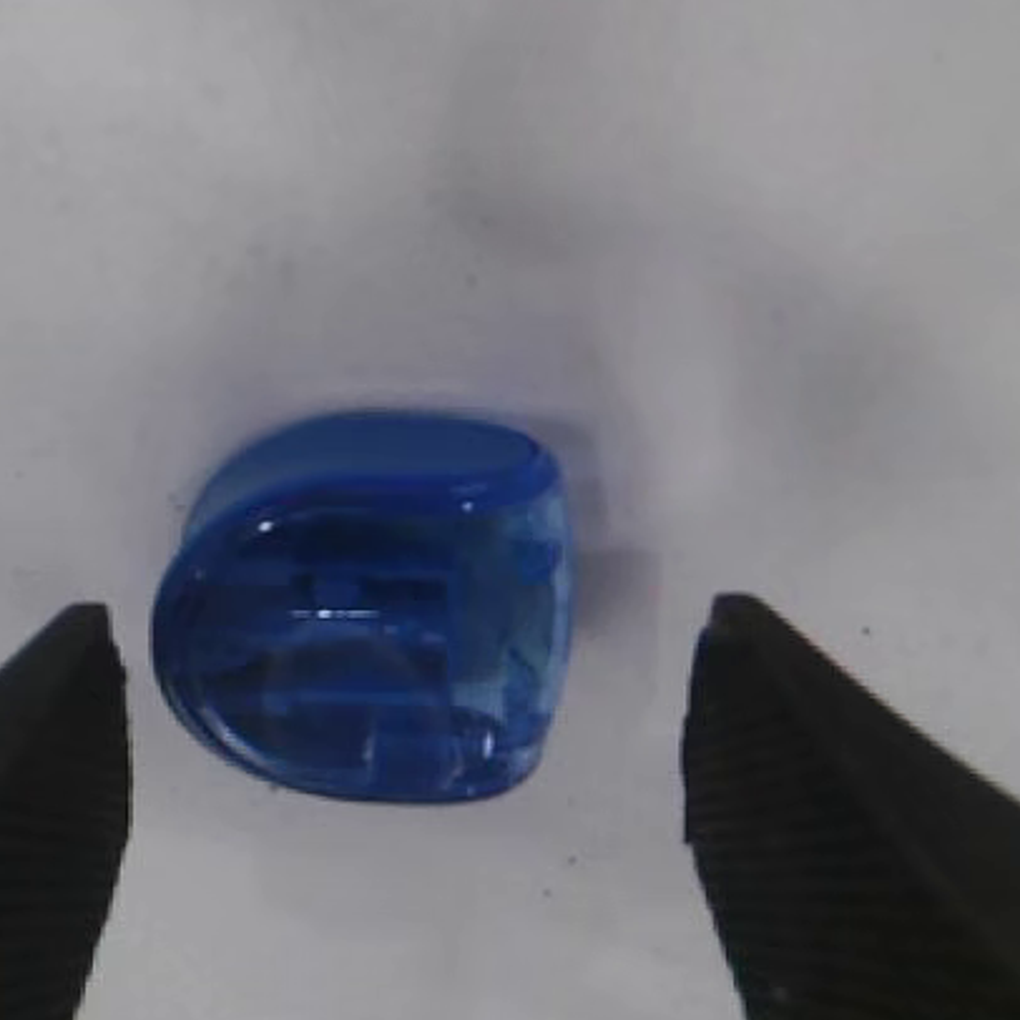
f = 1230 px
Edge to edge, how wide is the blue pencil sharpener seen at (368, 606) (centimeters)? 4.1 cm
Camera distance of the blue pencil sharpener seen at (368, 606) (centimeters)? 11.7 cm
